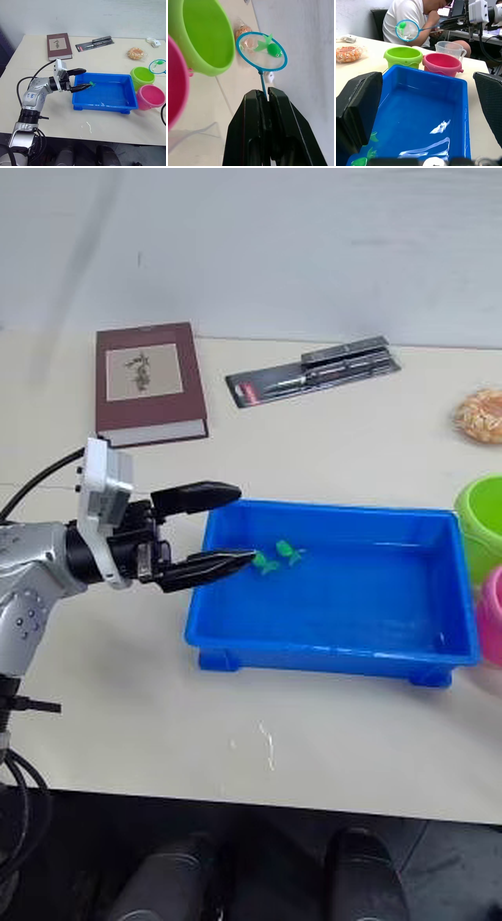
* **spatial distance the green fish at pixel [270, 47] to point [316, 57] (inches):** 17.5
* **depth to the green fish at pixel [270, 47] (inches):** 7.7
* **point [305, 46] range from camera (inches):** 21.8
